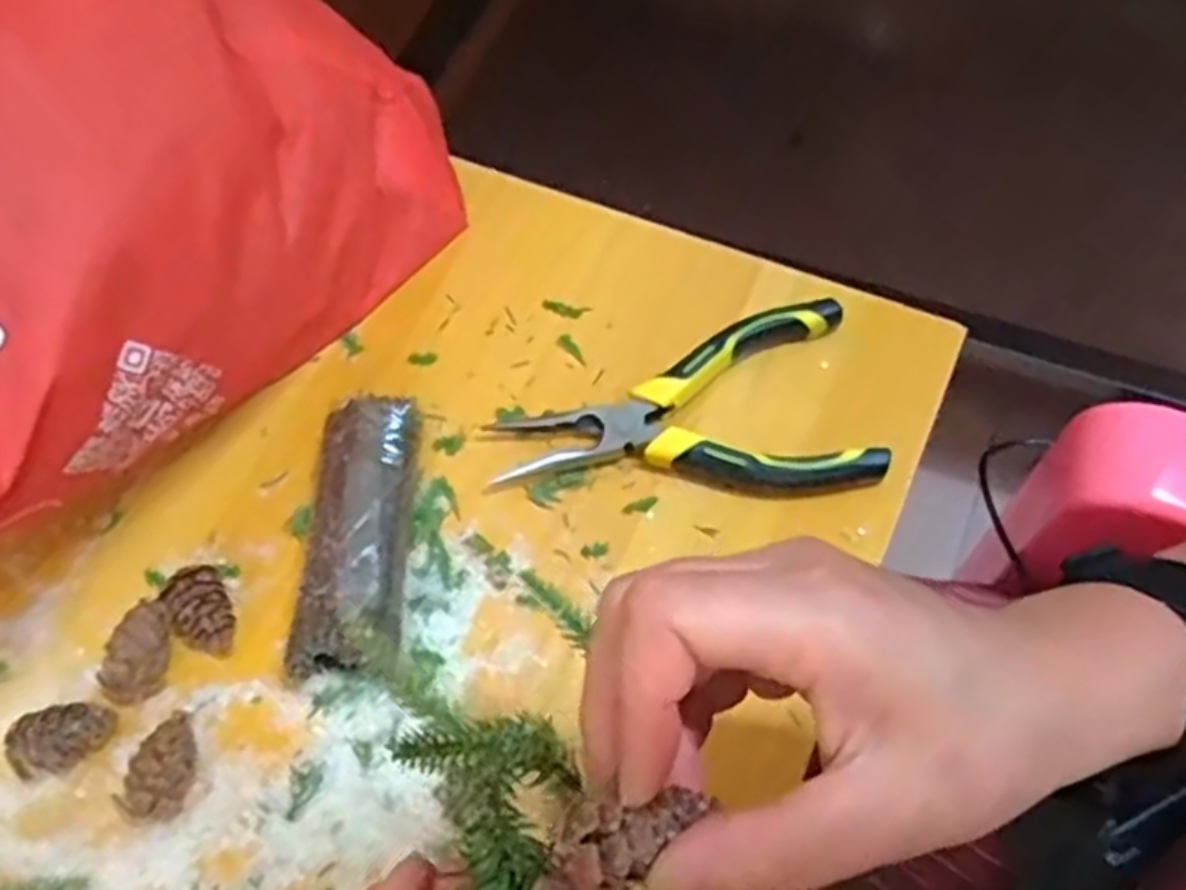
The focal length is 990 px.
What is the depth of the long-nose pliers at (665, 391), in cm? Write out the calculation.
Edge pixels: (488, 427), (889, 468)
Real size across the view ≈ 16.4 cm
Size in pixels = √((889 - 488)² + (468 - 427)²) = 403 px
Distance = focal length · real size / size in pixels = 990 · 16.4 / 403 = 40.3 cm
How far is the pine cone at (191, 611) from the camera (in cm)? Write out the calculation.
Edge pixels: (213, 564), (213, 656)
Real size across the view ≈ 3.5 cm
Size in pixels = 656 - 564 = 92 px
Distance = focal length · real size / size in pixels = 990 · 3.5 / 92 = 37.7 cm
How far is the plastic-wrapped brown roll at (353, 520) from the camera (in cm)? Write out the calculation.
Edge pixels: (384, 396), (339, 669)
Real size across the view ≈ 10.7 cm
Size in pixels = √((384 - 339)² + (669 - 396)²) = 277 px
Distance = focal length · real size / size in pixels = 990 · 10.7 / 277 = 38.2 cm
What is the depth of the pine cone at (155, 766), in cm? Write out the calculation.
Edge pixels: (187, 713), (139, 822)
Real size across the view ≈ 4.2 cm
Size in pixels = √((187 - 139)² + (822 - 713)²) = 119 px
Distance = focal length · real size / size in pixels = 990 · 4.2 / 119 = 34.9 cm
